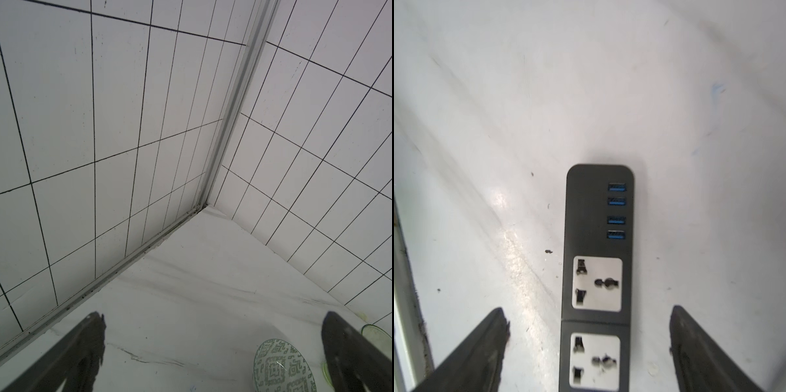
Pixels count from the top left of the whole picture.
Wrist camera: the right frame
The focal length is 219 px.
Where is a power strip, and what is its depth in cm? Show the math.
Position in the image: (596, 209)
Endpoints: (562, 277), (632, 279)
Apparent span = √((632 - 562)² + (279 - 277)²) = 70 px
True span ≈ 4.7 cm
Depth = focal length × true span / apparent span = 219 × 4.7 / 70 = 14.7 cm
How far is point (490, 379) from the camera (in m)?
0.081
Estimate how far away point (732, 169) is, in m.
0.169
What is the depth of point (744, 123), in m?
0.169
